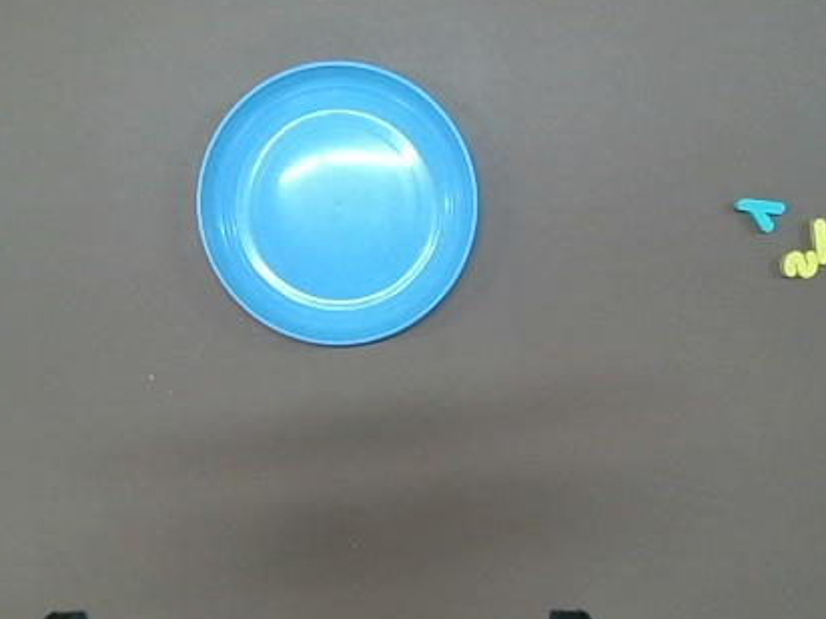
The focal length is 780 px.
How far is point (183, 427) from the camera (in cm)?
59.0
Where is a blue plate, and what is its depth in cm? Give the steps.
Location: (335, 201)
Endpoints: (336, 63), (336, 343)
Span in the image = 343 - 63 = 280 px
True span ≈ 19.7 cm
Distance from the camera = focal length · true span / span in the image = 780 · 19.7 / 280 = 54.9 cm
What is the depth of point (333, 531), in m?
0.598
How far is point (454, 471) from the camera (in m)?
0.592
